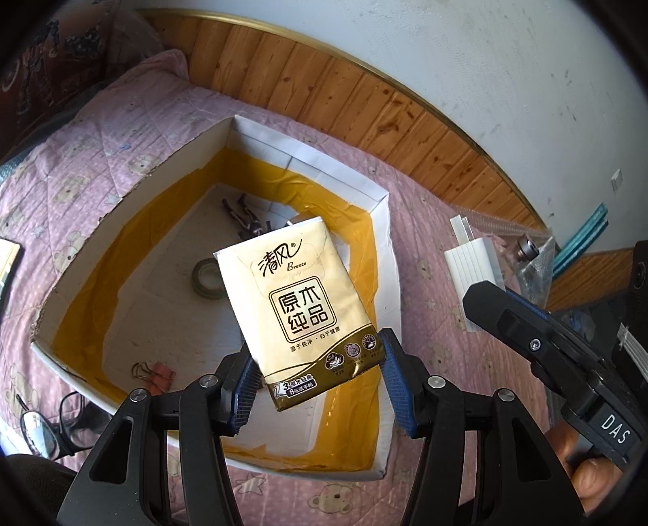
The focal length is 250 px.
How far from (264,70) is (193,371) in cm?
66.2

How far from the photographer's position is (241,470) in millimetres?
165

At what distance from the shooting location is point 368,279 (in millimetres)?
264

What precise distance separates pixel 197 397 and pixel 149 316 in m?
0.193

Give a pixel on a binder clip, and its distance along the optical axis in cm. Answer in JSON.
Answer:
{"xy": [156, 370], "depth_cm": 17.3}

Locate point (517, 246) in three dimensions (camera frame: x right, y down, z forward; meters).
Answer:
(0.495, -0.055, 0.486)

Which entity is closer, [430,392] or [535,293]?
[430,392]

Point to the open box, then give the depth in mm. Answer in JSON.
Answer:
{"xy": [377, 210], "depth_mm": 316}

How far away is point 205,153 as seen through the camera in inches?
9.30

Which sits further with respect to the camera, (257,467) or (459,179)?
(459,179)

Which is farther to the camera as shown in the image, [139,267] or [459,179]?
[459,179]

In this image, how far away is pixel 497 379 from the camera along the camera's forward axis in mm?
396

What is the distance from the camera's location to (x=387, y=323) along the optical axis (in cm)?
19.6

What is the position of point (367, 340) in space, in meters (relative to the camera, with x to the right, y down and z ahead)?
(0.020, 0.030, 0.101)

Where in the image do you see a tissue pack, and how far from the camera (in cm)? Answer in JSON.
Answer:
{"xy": [301, 310], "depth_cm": 10.0}

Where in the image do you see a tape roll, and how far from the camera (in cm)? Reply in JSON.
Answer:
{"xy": [208, 278], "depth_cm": 25.9}

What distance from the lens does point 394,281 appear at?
21.4 cm

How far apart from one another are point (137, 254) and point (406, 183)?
0.665 m

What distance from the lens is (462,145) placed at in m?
0.578

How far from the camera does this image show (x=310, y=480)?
96mm

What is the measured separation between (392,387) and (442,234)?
596mm
